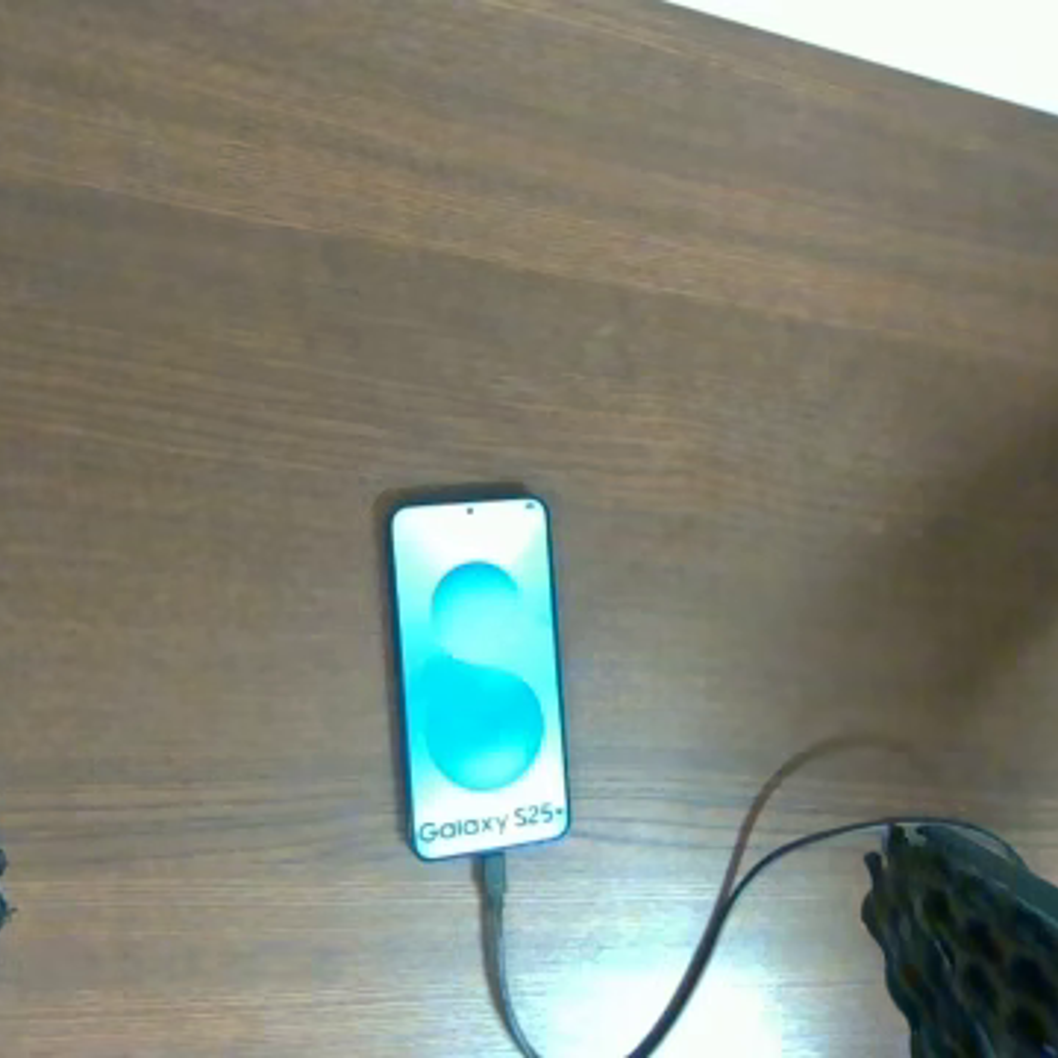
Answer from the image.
I'm wondering whether the phone is less wide than 4.9cm. Yes or no? No.
Okay, and how long is the phone, in centimeters? Around 15.9cm long.
